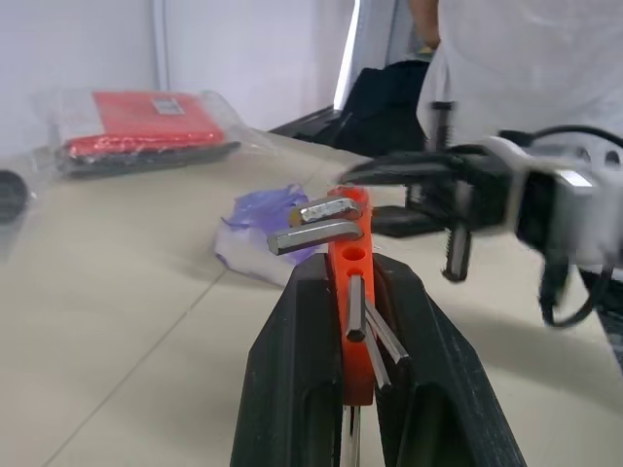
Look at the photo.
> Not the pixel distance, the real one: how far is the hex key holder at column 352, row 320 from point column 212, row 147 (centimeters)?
54.3
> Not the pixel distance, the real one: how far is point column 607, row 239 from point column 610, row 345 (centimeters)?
23.8
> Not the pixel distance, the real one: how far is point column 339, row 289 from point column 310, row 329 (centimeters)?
1.4
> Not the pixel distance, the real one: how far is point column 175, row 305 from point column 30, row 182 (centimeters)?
28.9
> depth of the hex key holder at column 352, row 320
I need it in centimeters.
6.7
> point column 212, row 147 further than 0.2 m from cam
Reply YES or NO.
YES.
